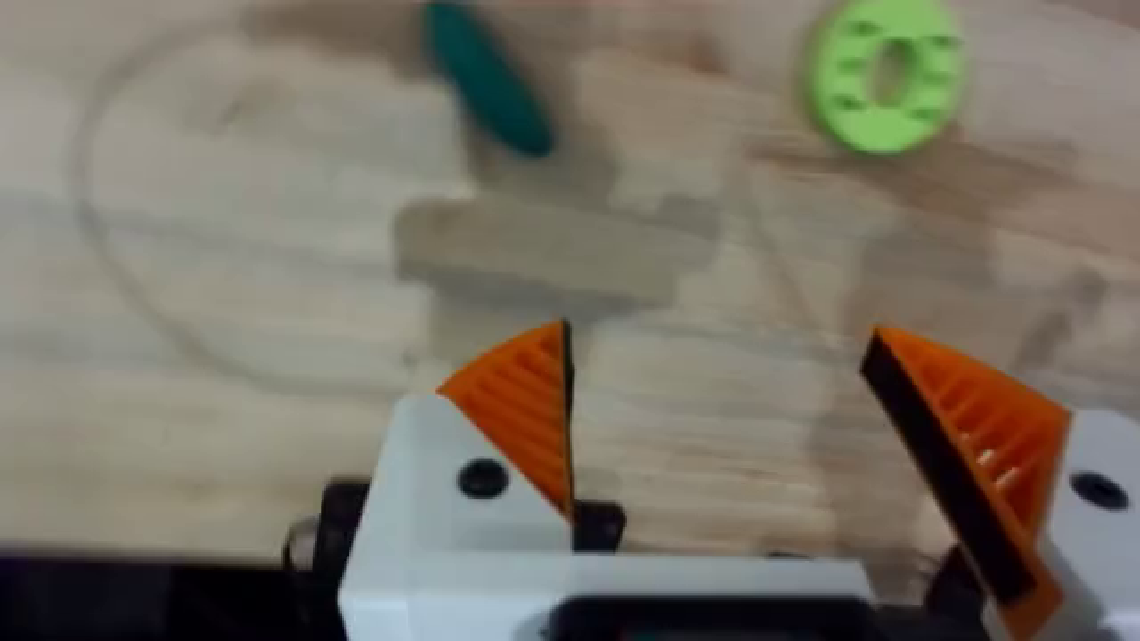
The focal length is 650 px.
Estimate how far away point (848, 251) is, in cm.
42.5
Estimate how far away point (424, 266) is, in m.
0.37
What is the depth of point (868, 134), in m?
0.38
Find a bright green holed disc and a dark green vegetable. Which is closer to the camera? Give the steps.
Bright green holed disc: pixel (886, 73), depth ≈ 38.8 cm
Dark green vegetable: pixel (485, 77), depth ≈ 32.2 cm
Depths: 32.2 < 38.8
Closer to the camera: dark green vegetable
